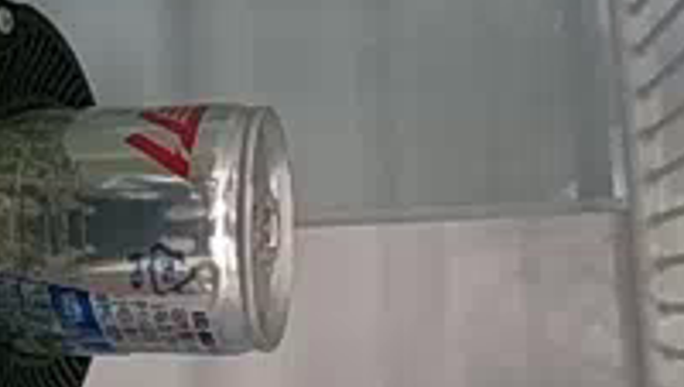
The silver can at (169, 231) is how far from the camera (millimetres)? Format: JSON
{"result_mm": 137}
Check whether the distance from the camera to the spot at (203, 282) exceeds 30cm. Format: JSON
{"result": false}
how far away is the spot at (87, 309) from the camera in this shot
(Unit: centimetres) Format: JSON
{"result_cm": 13.8}
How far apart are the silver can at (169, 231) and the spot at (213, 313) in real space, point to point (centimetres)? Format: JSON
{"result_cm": 1.7}
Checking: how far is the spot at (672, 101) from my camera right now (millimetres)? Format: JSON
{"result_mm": 287}
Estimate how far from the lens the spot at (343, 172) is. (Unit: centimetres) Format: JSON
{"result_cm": 32.4}
